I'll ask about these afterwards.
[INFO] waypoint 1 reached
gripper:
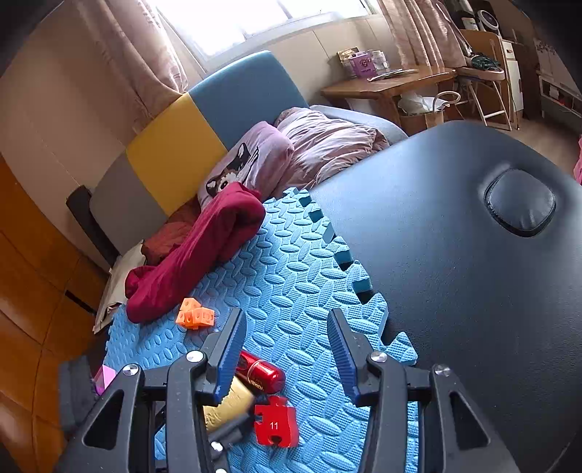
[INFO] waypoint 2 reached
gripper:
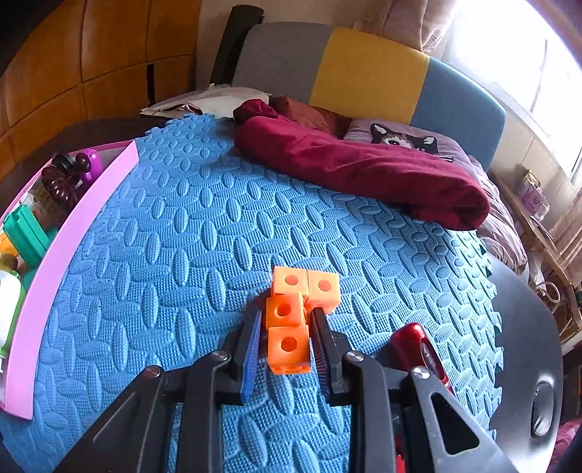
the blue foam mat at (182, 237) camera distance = 16cm.
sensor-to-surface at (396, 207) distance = 24cm.
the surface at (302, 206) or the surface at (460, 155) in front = The surface at (302, 206).
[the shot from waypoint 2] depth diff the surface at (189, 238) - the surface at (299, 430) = 7cm.
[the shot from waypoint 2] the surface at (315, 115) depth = 51cm.
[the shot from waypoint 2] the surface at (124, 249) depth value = 14cm.
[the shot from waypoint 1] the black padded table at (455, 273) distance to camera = 17cm.
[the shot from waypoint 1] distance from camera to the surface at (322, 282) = 23cm.
